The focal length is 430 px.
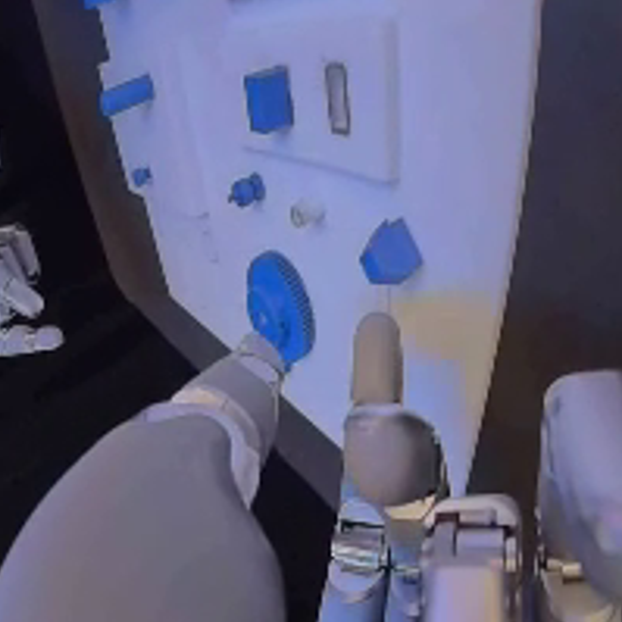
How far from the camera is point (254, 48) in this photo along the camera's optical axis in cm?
20.5

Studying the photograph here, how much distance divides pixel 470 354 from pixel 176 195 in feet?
0.81

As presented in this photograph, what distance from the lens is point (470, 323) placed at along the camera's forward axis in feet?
0.57

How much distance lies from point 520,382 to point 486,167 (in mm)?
73

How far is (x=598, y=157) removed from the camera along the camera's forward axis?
0.386 feet

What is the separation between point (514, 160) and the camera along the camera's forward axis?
5.42 inches

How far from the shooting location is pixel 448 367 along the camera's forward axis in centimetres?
19.0

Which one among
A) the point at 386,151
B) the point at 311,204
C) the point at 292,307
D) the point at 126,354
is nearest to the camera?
the point at 386,151

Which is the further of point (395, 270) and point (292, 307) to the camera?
point (292, 307)

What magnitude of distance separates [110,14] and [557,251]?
1.254ft

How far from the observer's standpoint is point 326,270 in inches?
9.36

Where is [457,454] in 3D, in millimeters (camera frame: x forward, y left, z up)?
(201, -75, -56)

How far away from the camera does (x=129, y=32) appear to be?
1.042 ft

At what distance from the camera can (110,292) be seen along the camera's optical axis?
1214mm

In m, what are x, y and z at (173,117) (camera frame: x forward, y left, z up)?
(0.288, 0.095, 0.114)

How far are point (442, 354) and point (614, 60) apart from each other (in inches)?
4.81

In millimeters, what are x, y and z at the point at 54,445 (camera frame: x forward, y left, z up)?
(893, 630, -233)

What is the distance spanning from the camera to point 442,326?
0.19m

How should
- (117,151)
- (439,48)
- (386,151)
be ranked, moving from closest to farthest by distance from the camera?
(439,48), (386,151), (117,151)

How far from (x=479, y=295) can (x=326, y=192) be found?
0.09m

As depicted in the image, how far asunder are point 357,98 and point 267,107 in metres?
0.04

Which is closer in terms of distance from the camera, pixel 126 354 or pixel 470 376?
pixel 470 376

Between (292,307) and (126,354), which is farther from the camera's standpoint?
(126,354)
